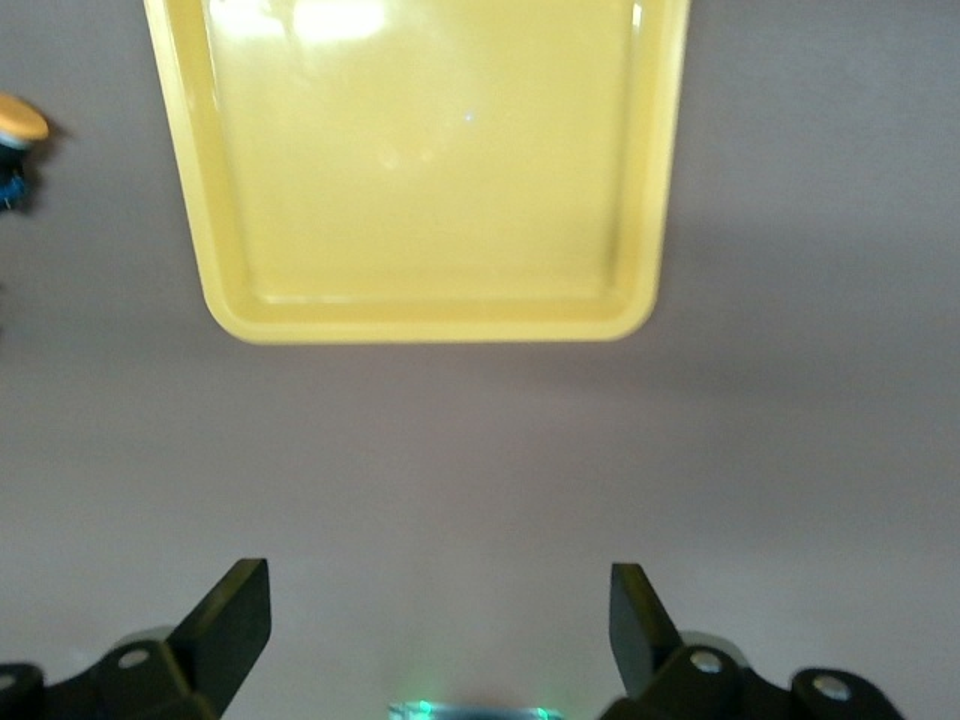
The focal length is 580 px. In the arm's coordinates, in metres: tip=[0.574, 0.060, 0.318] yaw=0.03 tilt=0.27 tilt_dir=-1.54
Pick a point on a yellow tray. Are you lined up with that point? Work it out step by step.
Yellow tray: at (428, 149)
Spot straight below the gripper: (464, 287)
Error right in the picture ~ -0.024 m
Error up in the picture ~ 0.102 m
Picture right, in the arm's axes = (cos(yaw), sin(yaw)) = (cos(0.03), sin(0.03)) = (1.000, 0.030)
Picture up, in the arm's axes = (-sin(yaw), cos(yaw)) = (-0.030, 1.000)
Move = error right * picture right + error up * picture up = -0.024 * (1.000, 0.030) + 0.102 * (-0.030, 1.000) = (-0.027, 0.101) m
Target = tip + move = (0.574, 0.060) + (-0.027, 0.101) = (0.547, 0.161) m
Length of the move = sqrt((-0.027)**2 + 0.101**2) = 0.105 m
Lined up (within 0.02 m)? 0.105 >= 0.02, so no
